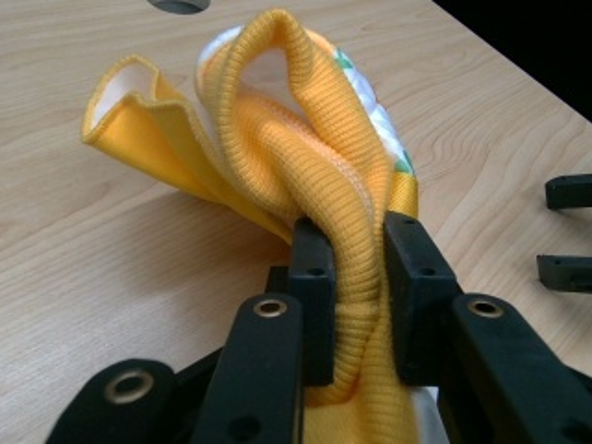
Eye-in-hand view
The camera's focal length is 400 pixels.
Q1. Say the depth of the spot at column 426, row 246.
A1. about 85 millimetres

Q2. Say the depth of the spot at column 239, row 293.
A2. about 195 millimetres

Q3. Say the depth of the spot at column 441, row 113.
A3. about 309 millimetres

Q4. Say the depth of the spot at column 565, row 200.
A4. about 263 millimetres

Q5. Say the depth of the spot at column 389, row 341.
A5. about 88 millimetres

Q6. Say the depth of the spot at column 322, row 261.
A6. about 82 millimetres

